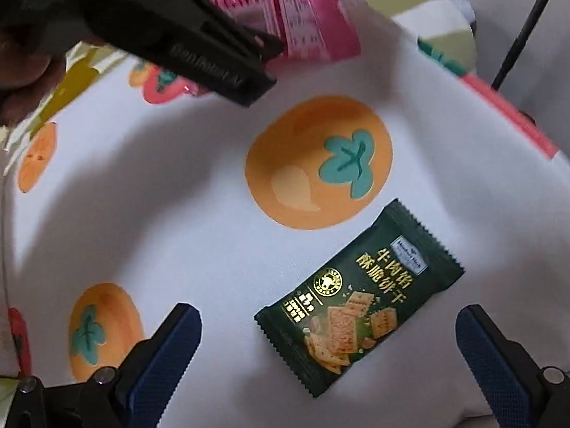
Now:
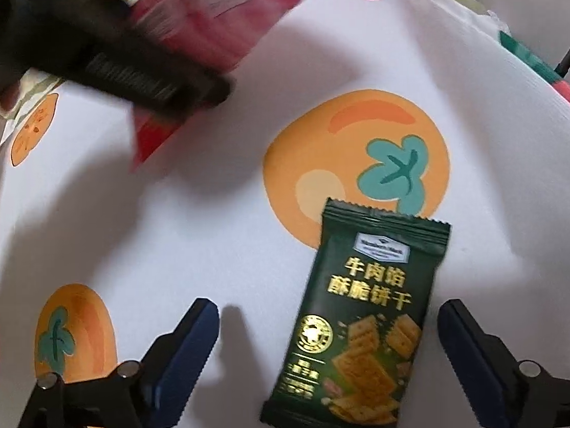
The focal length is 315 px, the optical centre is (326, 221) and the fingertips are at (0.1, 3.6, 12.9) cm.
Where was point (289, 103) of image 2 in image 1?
[260, 113]
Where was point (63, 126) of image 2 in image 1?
[69, 150]
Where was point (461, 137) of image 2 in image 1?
[400, 127]
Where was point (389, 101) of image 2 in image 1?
[339, 102]
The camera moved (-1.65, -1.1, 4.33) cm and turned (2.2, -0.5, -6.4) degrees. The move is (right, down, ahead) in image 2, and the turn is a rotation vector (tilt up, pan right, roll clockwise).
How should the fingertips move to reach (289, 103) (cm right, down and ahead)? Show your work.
In image 1: (260, 113)
Lens distortion: too large to triangulate
Depth ≈ 15.1 cm
Right of the camera ≈ -1.9 cm
Down from the camera ≈ -6.0 cm
Offset = (right, down, depth) - fingertips = (-1.9, -6.0, 15.1) - (0.1, 3.6, 12.9) = (-2.0, -9.6, 2.2) cm
Between the fingers? no
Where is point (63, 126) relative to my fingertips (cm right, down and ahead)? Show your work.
In image 1: (69, 150)
Lens distortion: too large to triangulate
Depth ≈ 17.6 cm
Right of the camera ≈ -20.9 cm
Down from the camera ≈ -7.5 cm
Offset = (right, down, depth) - fingertips = (-20.9, -7.5, 17.6) - (0.1, 3.6, 12.9) = (-21.0, -11.1, 4.7) cm
Between the fingers? no
